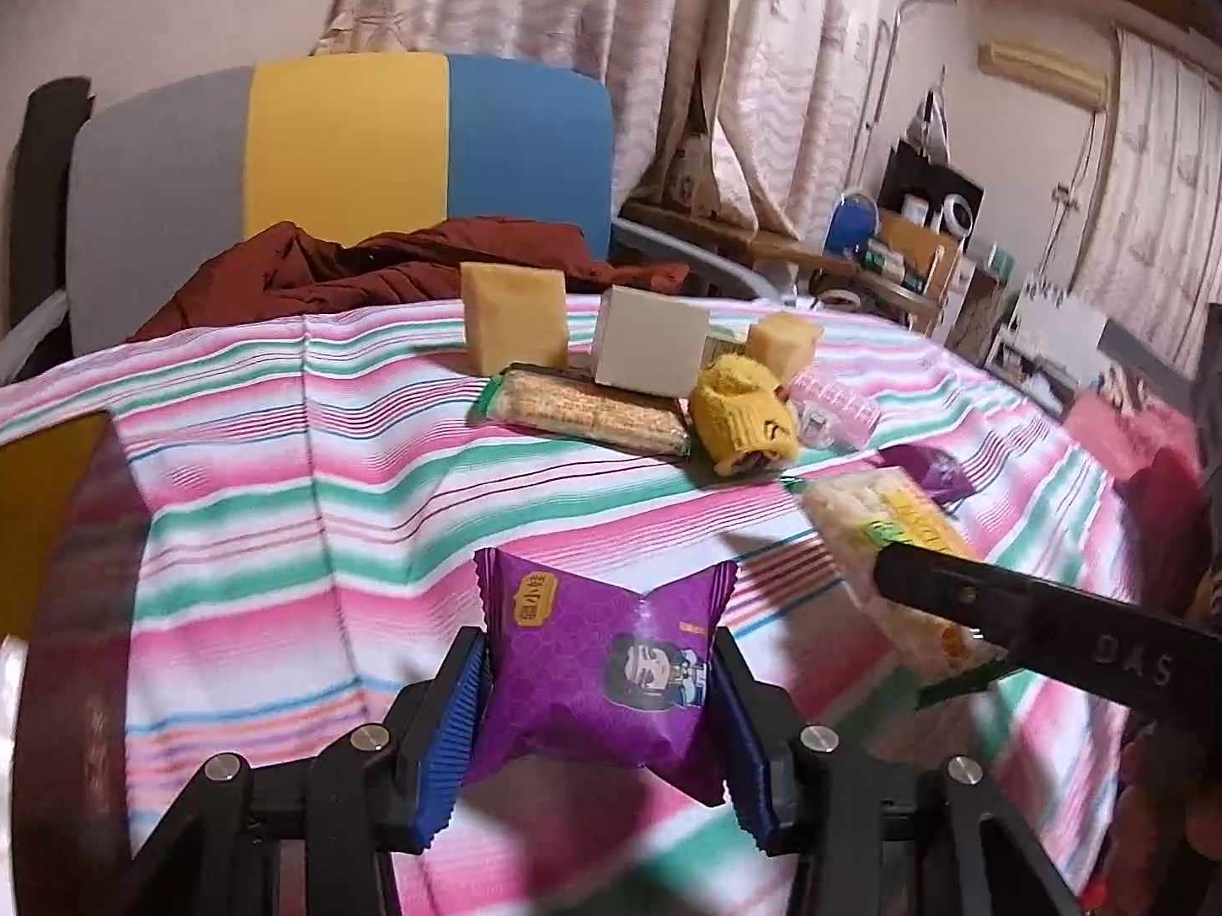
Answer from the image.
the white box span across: 55 mm.
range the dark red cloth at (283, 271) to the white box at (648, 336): 459 mm.
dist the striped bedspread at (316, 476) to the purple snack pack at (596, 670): 164 mm.
